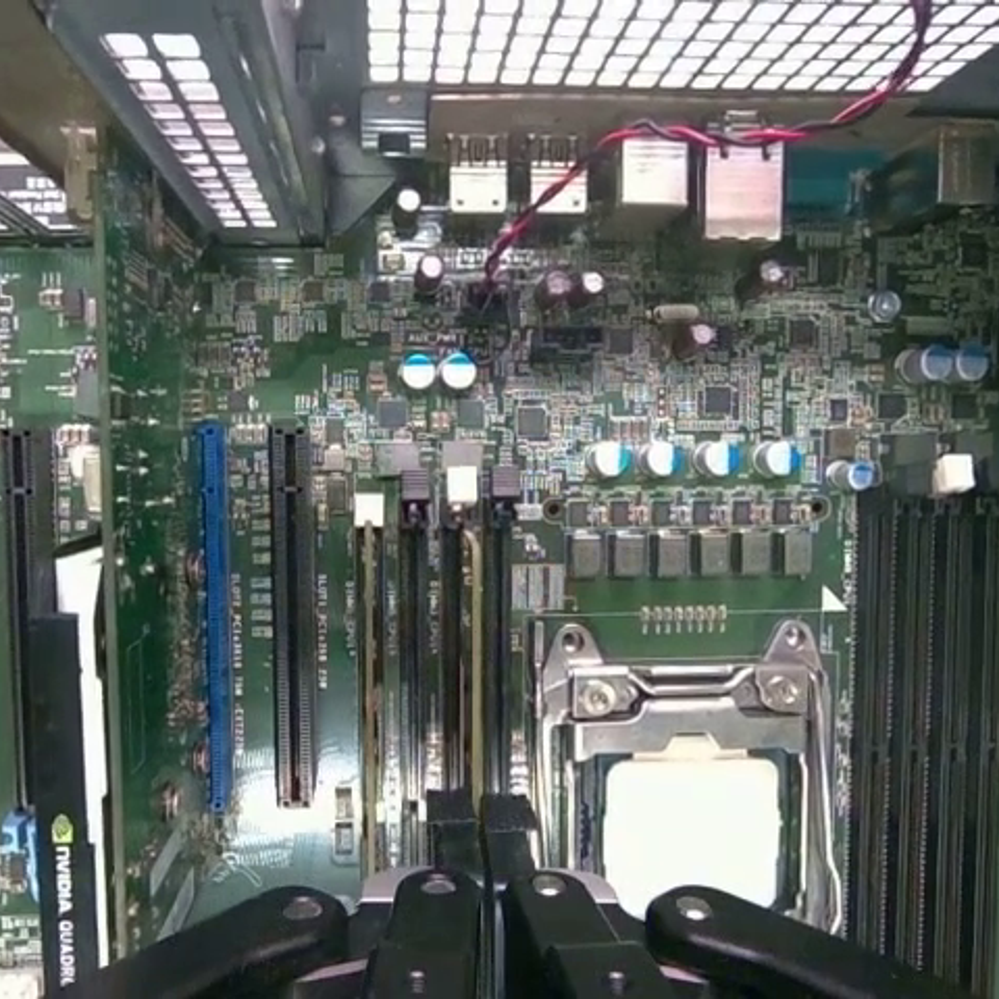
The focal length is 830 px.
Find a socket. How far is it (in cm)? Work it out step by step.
Location: (692, 823)
Edge pixels: (565, 775), (831, 775)
Size in pixels = 831 - 565 = 266 px
True size ~ 6.6 cm
Distance = focal length * true size / size in pixels = 830 * 6.6 / 266 = 20.6 cm
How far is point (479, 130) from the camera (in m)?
0.175
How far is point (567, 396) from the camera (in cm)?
20.0
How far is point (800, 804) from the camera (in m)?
0.206
